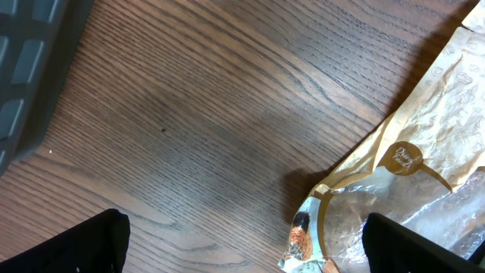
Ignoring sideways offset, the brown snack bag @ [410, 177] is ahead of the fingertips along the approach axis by 2.4 in.
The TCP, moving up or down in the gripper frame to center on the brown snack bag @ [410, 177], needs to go 0.8 in down.
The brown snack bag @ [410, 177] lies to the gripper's right.
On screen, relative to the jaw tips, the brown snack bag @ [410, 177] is higher.
